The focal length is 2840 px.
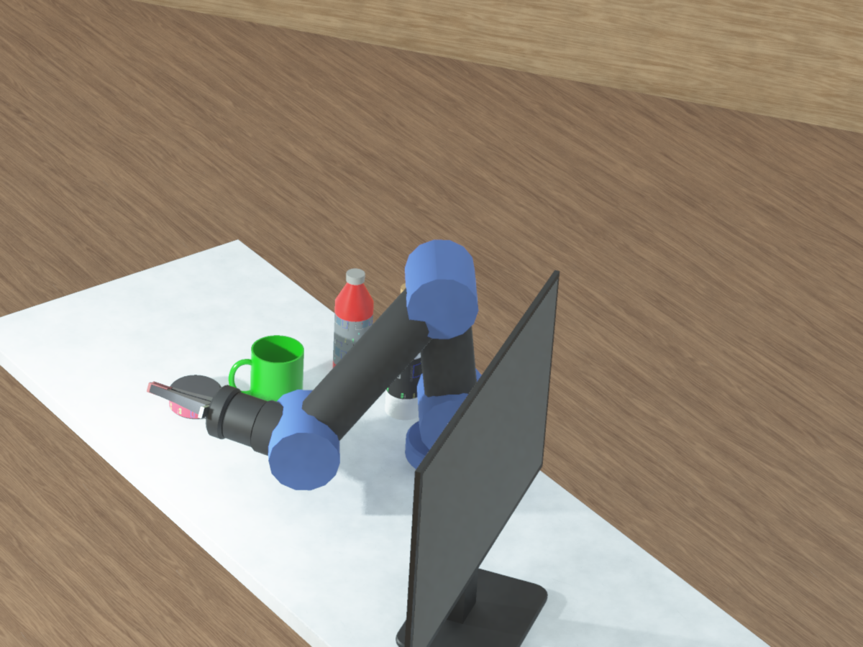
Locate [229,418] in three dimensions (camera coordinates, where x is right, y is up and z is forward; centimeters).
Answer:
(-30.6, -14.5, 431.4)

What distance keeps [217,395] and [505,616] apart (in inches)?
22.54

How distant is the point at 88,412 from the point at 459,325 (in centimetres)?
65.6

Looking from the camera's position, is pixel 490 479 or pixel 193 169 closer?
pixel 490 479

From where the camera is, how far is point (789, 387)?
19.714ft

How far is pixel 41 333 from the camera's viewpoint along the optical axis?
4723 mm

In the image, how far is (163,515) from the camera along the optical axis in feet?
18.070

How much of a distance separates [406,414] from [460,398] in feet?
0.693

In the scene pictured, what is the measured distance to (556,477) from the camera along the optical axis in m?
5.685

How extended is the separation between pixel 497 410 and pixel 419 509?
30.4cm

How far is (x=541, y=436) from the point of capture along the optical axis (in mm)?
4253

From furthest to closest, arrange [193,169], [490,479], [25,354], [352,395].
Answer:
[193,169], [25,354], [352,395], [490,479]

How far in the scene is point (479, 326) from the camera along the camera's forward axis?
20.189ft

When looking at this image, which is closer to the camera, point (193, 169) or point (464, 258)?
point (464, 258)

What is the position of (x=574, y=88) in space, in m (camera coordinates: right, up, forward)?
(0.358, 0.588, 7.126)

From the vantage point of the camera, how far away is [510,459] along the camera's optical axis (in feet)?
13.474

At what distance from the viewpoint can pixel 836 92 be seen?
696.8 centimetres
